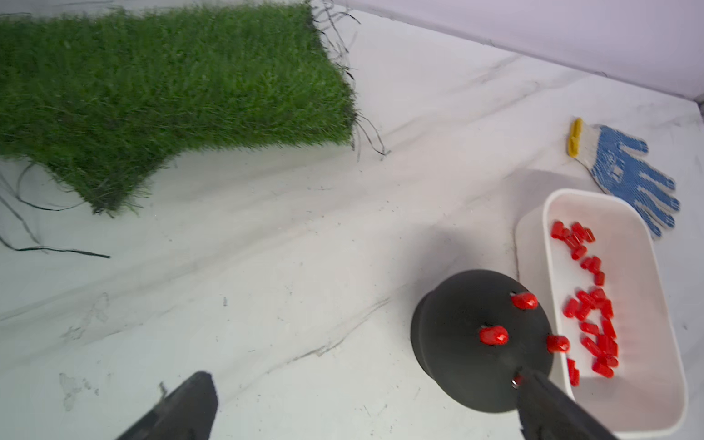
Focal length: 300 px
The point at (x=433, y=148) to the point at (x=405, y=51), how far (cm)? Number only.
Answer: 15.1
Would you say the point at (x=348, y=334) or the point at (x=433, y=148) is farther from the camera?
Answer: point at (x=433, y=148)
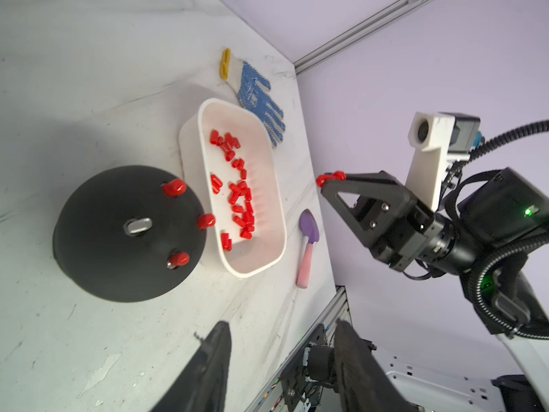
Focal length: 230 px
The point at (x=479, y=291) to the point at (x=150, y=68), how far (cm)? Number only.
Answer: 49.2
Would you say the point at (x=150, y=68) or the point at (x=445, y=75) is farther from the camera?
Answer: point at (x=445, y=75)
